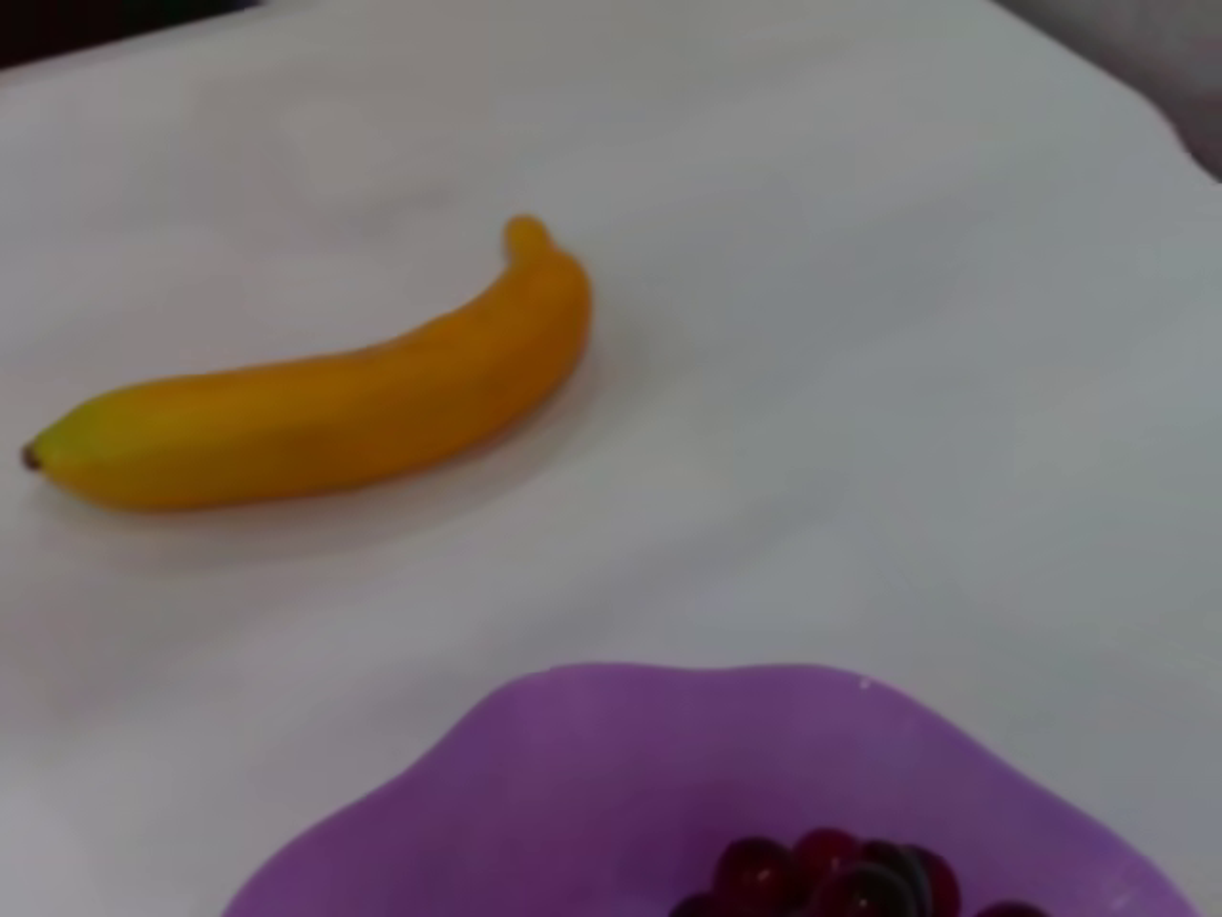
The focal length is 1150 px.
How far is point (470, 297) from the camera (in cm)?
45.5
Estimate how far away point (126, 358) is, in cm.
43.1
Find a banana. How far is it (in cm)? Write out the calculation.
Location: (354, 419)
Opposite edges: (96, 503), (591, 291)
Apparent size = √((591 - 96)² + (503 - 291)²) = 538 px
Physical size ≈ 18.4 cm
Distance = focal length · physical size / apparent size = 1150 · 18.4 / 538 = 39.3 cm
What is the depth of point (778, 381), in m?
0.431
